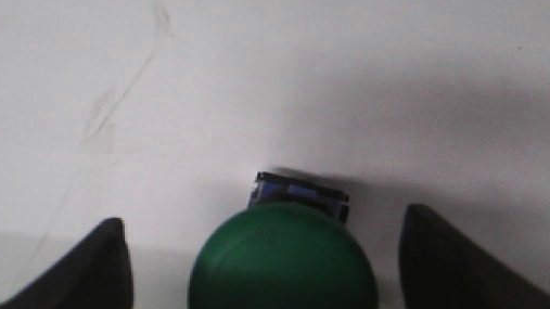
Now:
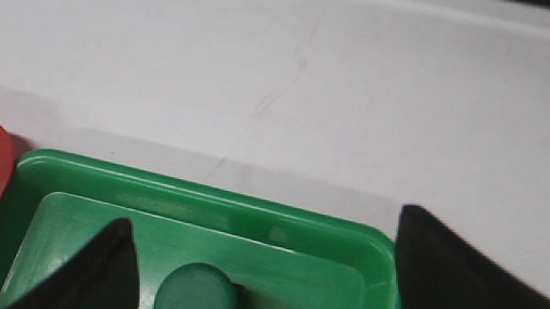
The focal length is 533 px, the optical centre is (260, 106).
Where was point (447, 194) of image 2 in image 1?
hidden
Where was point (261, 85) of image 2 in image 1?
[90, 74]
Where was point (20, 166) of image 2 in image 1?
out of view
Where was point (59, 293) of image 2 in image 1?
on the gripper
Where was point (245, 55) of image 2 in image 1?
[50, 15]
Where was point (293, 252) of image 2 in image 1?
out of view
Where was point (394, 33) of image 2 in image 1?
out of view
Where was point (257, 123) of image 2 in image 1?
[93, 155]
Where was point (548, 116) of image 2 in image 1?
out of view
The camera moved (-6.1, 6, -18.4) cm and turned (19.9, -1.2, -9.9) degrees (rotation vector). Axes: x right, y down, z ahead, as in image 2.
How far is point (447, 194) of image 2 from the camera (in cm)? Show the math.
In image 1: hidden, so can't triangulate
Estimated depth ≈ 33.5 cm
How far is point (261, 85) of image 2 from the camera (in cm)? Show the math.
In image 1: (90, 74)
Lens distortion: small
Corrected for the turn = (90, 74) rotated by (-19.9, 1.2, 9.9) degrees = (89, 233)
Disparity in x = 89 - 261 = -172 px
Pixels from centre = 89 - 260 = -171 px
Depth = (focal length * move right - pixels from centre * move ahead) / disparity = (533 * (-6.1) - (-171) * (-18.4)) / (-172) = (-3251.3 - 3146.4) / (-172) = -6397.7 / (-172) = 37.2 cm
